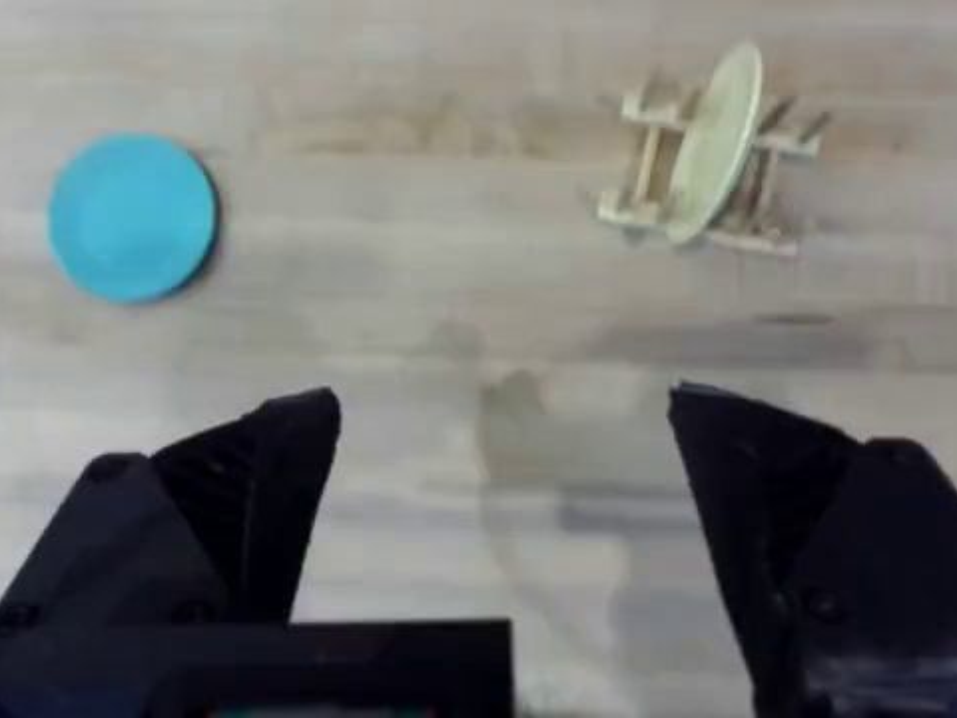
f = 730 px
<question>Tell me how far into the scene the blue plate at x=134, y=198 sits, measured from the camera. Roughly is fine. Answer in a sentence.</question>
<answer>It's roughly 49 cm from the lens.</answer>
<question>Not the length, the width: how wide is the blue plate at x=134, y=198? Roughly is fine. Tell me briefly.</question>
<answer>11 cm or so.</answer>
